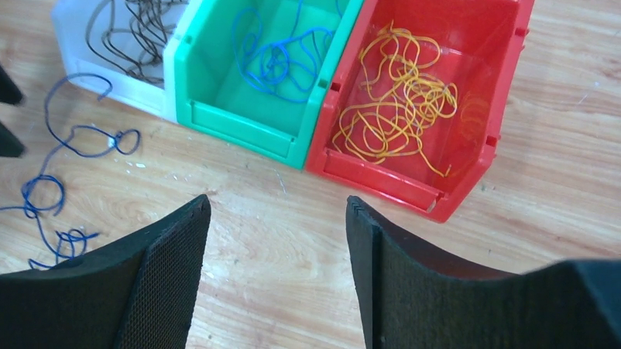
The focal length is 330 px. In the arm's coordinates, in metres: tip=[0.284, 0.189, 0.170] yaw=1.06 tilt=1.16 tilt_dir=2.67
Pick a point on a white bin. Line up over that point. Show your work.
White bin: pixel (77, 51)
Spot straight below the gripper: (300, 233)
Offset right in the picture ≈ -0.198 m
Offset up in the picture ≈ 0.157 m
Picture right, in the arm's axes = (cos(yaw), sin(yaw)) = (cos(1.06), sin(1.06)) = (0.489, 0.872)
Picture up, in the arm's axes = (-sin(yaw), cos(yaw)) = (-0.872, 0.489)
Move = offset right × picture right + offset up × picture up = -0.198 × (0.489, 0.872) + 0.157 × (-0.872, 0.489) = (-0.234, -0.096) m
New position = tip + move = (0.284, 0.189) + (-0.234, -0.096) = (0.050, 0.093) m
Distance to move = √((-0.234)² + (-0.096)²) = 0.253 m
Lined up before the move (within 0.02 m)? 0.253 ≥ 0.02, so no
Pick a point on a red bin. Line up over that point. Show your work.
Red bin: pixel (474, 16)
Spot straight below the gripper: (300, 233)
Offset right in the picture ≈ 0.149 m
Offset up in the picture ≈ 0.172 m
Picture right, in the arm's axes = (cos(yaw), sin(yaw)) = (cos(1.06), sin(1.06)) = (0.489, 0.872)
Picture up, in the arm's axes = (-sin(yaw), cos(yaw)) = (-0.872, 0.489)
Move = offset right × picture right + offset up × picture up = 0.149 × (0.489, 0.872) + 0.172 × (-0.872, 0.489) = (-0.077, 0.214) m
New position = tip + move = (0.284, 0.189) + (-0.077, 0.214) = (0.207, 0.403) m
Distance to move = √((-0.077)² + 0.214²) = 0.227 m
Lined up before the move (within 0.02 m)? 0.227 ≥ 0.02, so no
